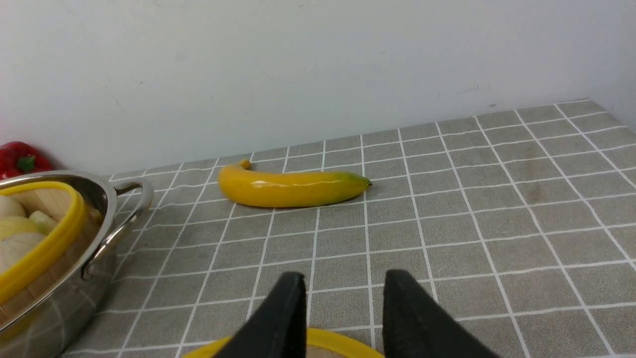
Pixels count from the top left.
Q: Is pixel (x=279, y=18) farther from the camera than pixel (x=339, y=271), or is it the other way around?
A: Pixel (x=279, y=18)
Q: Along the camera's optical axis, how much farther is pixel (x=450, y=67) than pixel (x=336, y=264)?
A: 5 inches
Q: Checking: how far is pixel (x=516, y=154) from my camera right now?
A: 18 inches
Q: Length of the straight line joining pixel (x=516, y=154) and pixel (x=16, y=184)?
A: 20 inches
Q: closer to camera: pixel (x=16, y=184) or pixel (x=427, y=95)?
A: Pixel (x=16, y=184)
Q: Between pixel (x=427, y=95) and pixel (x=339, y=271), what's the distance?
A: 11 inches
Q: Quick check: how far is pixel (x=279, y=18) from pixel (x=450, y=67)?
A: 8 inches
